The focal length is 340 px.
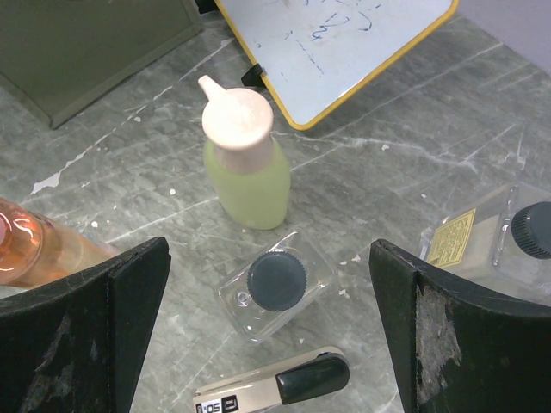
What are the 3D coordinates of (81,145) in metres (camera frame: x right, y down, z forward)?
(-0.249, -0.072, 0.417)

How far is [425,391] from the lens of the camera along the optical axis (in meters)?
0.10

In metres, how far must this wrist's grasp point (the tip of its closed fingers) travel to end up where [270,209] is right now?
0.17

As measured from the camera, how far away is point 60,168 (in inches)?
16.05

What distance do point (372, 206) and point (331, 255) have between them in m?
0.08

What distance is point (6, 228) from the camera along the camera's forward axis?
20.5cm

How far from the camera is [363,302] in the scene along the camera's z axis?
1.206ft

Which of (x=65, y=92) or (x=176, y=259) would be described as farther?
(x=65, y=92)

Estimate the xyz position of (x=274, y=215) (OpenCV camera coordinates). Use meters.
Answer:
(-0.008, 0.012, 0.342)

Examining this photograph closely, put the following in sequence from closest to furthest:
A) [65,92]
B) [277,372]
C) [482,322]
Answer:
1. [482,322]
2. [277,372]
3. [65,92]

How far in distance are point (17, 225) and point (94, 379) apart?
173mm

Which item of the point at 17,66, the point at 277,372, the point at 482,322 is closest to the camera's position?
the point at 482,322

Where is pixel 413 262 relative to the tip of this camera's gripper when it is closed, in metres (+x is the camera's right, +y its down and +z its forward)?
(0.047, 0.003, -0.038)

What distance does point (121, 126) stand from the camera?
427 millimetres

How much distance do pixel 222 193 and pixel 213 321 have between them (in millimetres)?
144

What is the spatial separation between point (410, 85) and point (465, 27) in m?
0.14

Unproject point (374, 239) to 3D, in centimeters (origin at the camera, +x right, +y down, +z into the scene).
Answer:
(10.6, 4.1, 38.9)

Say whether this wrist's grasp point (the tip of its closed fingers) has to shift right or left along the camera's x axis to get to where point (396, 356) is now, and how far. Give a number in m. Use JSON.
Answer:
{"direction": "right", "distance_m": 0.043}

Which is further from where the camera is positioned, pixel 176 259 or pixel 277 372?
pixel 176 259

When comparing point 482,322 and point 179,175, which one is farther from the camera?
point 179,175

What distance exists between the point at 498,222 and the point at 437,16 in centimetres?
21.7

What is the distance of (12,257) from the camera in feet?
0.68

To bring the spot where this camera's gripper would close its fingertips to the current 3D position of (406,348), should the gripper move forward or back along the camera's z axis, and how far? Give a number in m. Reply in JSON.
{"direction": "back", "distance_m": 0.041}

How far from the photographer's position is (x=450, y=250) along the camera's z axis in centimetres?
28.9

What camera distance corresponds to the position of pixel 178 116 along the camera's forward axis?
17.06 inches

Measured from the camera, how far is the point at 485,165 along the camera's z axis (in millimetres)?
422

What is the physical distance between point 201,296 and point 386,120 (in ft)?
1.03
